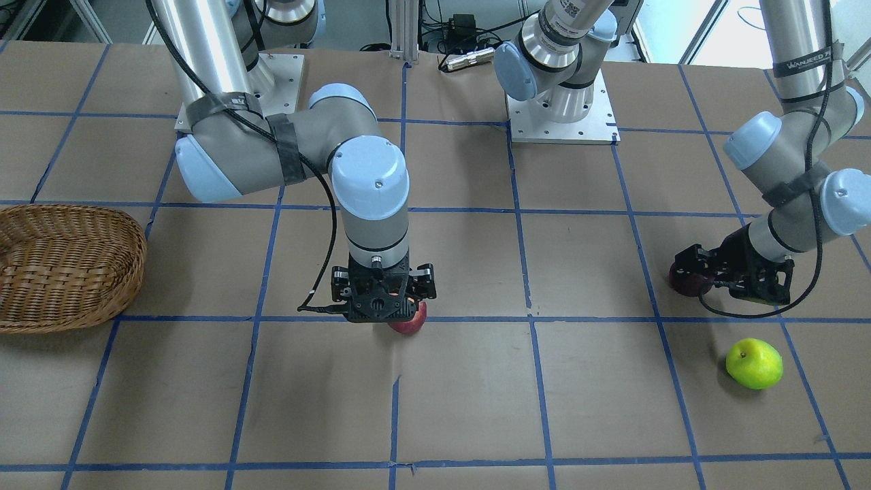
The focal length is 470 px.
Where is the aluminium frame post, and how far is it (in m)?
(403, 14), 1.090 m
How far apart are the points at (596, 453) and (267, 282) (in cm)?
63.9
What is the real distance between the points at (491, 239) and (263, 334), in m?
0.460
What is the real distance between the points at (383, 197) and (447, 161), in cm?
59.0
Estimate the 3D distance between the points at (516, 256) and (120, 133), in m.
0.896
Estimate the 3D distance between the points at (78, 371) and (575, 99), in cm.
108.2
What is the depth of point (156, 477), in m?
0.713
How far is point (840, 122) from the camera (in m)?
0.653
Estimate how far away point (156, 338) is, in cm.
81.8
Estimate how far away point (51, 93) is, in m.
1.089
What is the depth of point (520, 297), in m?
0.885
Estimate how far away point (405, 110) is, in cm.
110.7
